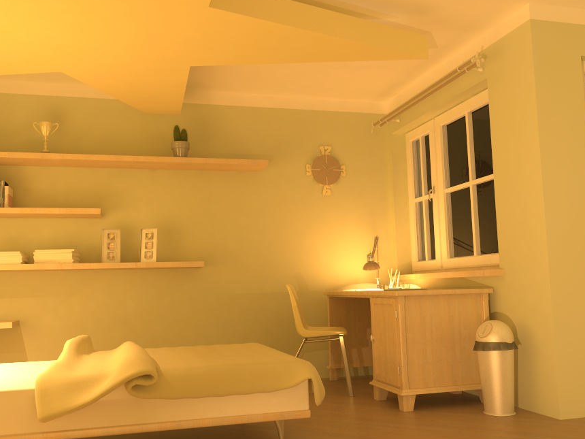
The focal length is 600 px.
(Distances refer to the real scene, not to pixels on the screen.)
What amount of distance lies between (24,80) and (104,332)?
6.68 ft

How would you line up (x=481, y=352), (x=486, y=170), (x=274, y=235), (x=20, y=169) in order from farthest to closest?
(x=274, y=235), (x=20, y=169), (x=486, y=170), (x=481, y=352)

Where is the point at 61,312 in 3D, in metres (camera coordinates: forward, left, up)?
(4.54, 1.74, -0.70)

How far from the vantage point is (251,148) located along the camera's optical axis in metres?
5.10

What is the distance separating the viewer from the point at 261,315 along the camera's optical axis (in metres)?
4.96

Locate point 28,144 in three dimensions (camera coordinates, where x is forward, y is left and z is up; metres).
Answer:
(4.62, 2.02, 0.57)

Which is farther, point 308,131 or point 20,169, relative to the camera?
point 308,131

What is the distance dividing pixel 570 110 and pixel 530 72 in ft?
1.08

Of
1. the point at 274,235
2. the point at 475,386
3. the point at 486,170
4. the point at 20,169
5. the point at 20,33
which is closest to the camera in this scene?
the point at 20,33

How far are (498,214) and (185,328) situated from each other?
252 centimetres

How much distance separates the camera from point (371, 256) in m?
4.76

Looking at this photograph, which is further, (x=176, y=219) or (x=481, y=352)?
(x=176, y=219)

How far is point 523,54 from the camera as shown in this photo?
3.63 metres

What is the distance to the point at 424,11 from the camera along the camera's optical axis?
144 inches

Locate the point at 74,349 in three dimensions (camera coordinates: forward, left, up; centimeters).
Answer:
(310, 112, -67)

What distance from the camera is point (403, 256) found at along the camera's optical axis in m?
5.31

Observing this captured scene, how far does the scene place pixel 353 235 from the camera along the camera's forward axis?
5.26 meters

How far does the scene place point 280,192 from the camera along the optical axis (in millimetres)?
5123

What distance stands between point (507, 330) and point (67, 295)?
3.15m

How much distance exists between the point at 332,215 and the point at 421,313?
5.44 feet

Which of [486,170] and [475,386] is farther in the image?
[486,170]

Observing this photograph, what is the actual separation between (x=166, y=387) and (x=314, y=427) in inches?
42.8

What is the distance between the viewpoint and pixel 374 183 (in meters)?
5.37
